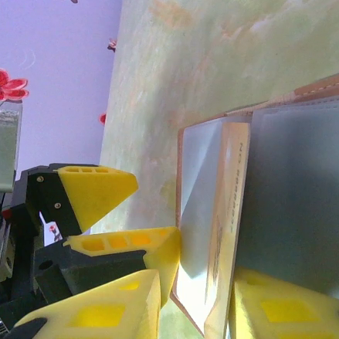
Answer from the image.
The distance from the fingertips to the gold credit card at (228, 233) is 2.0 cm.
